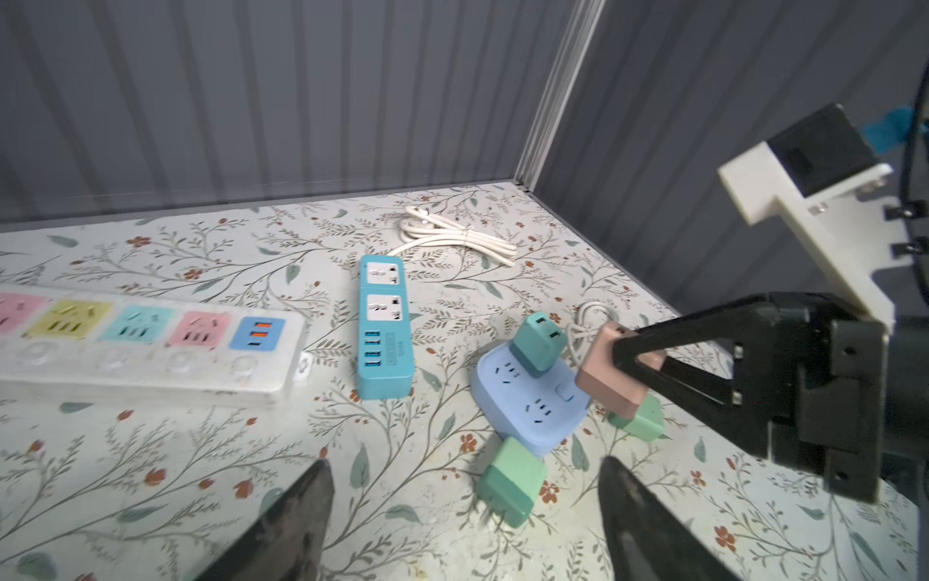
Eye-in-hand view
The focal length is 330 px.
**Should someone push the blue power strip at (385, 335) rightward, as the camera sees it, to bring it within the gripper's reach?**
yes

**If rows were numbered upward starting from the bottom edge, which of the block at (511, 481) or the blue power strip would be in a higher-numbered row?**
the blue power strip

**Which of the blue power strip or the green plug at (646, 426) leaves more empty space between itself and the top of the image?**
the green plug

**If the arm must approach the green plug from the side without crossing over the blue power strip in the image, should it come from the right or left?**
right

